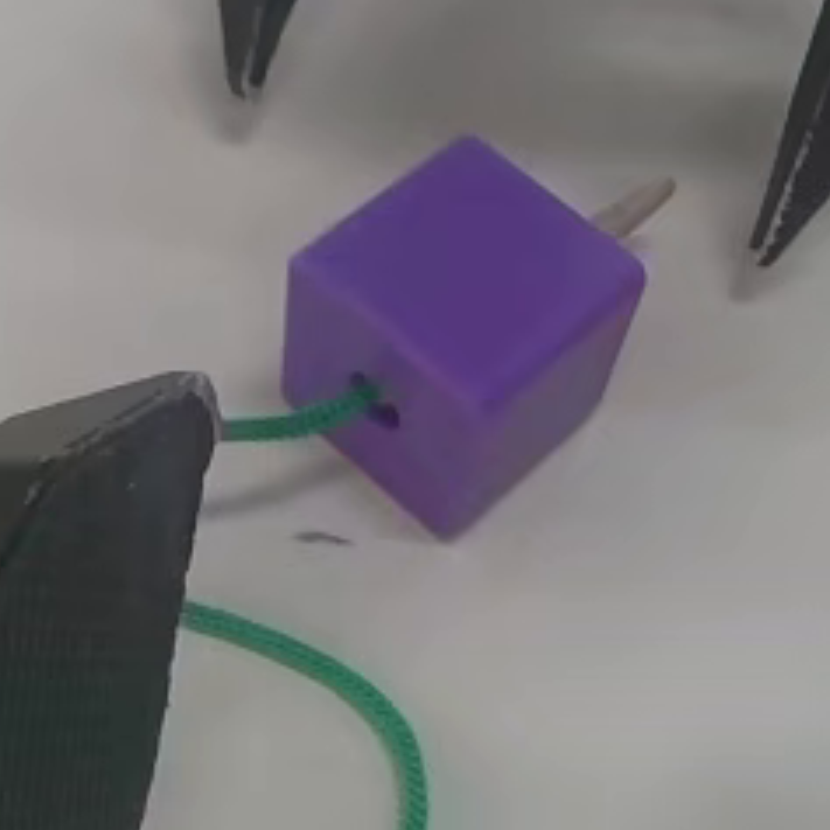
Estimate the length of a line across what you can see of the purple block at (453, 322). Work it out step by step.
Actual size ≈ 3.8 cm
Edge pixels: (336, 440), (569, 207)
Apparent size = √((569 - 336)² + (440 - 207)²) = 330 px
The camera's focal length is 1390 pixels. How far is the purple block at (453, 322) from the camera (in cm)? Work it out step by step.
Distance = focal length × actual size / apparent size = 1390 × 3.8 / 330 = 16.0 cm
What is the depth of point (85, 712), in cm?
7.6
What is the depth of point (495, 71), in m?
0.209
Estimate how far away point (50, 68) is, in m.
0.194
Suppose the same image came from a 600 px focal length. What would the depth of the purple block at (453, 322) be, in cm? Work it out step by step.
Distance = focal length × actual size / apparent size = 600 × 3.8 / 330 = 6.9 cm
